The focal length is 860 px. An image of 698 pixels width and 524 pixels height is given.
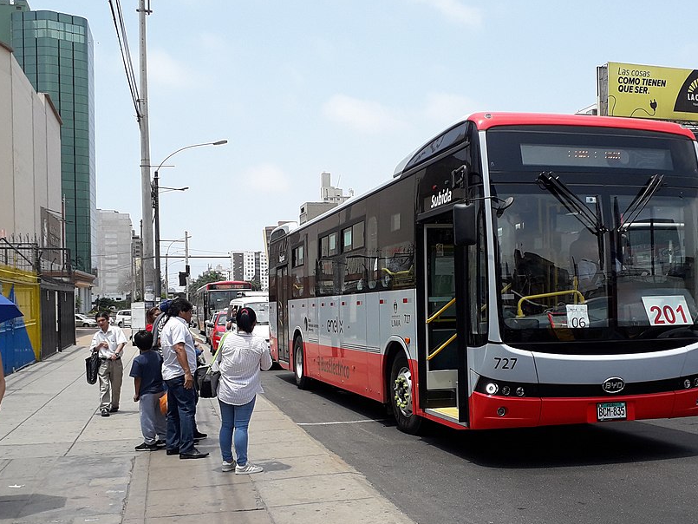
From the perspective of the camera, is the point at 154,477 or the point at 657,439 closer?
the point at 154,477

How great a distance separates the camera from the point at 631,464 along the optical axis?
889 cm

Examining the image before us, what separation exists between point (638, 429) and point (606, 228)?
3.75m

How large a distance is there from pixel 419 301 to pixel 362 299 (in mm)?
2585

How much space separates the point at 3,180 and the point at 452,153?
58530 mm

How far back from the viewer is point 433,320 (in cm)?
1023

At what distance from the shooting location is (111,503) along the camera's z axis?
7.62 metres

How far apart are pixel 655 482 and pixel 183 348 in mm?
5163

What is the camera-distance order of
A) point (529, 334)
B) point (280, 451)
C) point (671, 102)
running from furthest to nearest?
point (671, 102)
point (280, 451)
point (529, 334)

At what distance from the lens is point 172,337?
9.67 m

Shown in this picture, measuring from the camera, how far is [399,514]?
6905 mm

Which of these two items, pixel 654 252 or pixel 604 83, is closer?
pixel 654 252

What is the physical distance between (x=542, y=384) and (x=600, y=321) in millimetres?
904

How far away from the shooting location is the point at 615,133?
925 cm

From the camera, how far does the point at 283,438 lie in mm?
11151

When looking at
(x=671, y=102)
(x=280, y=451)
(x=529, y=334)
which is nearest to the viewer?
(x=529, y=334)

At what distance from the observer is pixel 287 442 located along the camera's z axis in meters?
10.8

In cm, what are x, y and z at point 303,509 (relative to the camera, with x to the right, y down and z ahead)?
(-38, 209, 718)

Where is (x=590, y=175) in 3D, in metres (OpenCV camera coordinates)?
(2.56, -0.91, 9.00)

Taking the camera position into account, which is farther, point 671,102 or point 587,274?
point 671,102

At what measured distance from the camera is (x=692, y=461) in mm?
8993

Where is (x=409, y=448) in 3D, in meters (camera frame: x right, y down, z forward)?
(0.75, 2.29, 10.44)

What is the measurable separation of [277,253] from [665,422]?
11.1m
